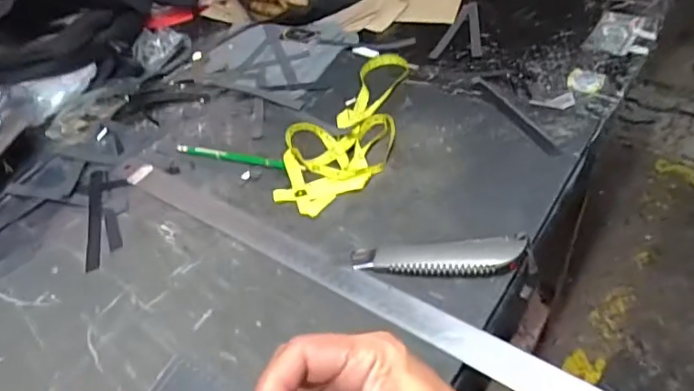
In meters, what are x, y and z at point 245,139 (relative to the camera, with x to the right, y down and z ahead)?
(-0.118, -0.066, 0.606)

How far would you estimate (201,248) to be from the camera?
0.504 metres

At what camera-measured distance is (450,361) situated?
1.294ft

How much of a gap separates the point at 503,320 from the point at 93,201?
3.033 feet

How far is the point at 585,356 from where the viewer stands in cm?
127.3

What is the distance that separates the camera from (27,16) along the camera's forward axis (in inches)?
30.04

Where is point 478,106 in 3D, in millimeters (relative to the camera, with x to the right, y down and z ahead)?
(152, -103, 598)

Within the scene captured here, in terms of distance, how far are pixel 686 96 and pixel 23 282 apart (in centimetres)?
183.4

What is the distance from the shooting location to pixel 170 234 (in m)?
0.522

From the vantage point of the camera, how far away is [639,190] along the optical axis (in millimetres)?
1712

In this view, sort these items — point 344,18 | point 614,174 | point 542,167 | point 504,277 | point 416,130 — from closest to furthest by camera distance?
point 504,277 → point 542,167 → point 416,130 → point 344,18 → point 614,174

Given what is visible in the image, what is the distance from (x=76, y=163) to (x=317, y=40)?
1.147 ft

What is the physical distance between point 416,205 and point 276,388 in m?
0.293

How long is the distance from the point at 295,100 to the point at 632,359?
110.3cm

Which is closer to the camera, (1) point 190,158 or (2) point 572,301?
(1) point 190,158

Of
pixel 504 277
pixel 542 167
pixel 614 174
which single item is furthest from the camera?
pixel 614 174

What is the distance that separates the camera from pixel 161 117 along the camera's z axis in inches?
25.93

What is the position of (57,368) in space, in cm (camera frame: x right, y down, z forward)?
(-24.3, 14.5, 43.5)

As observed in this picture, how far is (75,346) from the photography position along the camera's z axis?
0.446 meters

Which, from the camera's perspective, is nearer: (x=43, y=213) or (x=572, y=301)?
(x=43, y=213)

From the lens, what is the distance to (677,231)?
1.520 m

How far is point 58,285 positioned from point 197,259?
0.138 metres

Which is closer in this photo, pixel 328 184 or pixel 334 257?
pixel 334 257
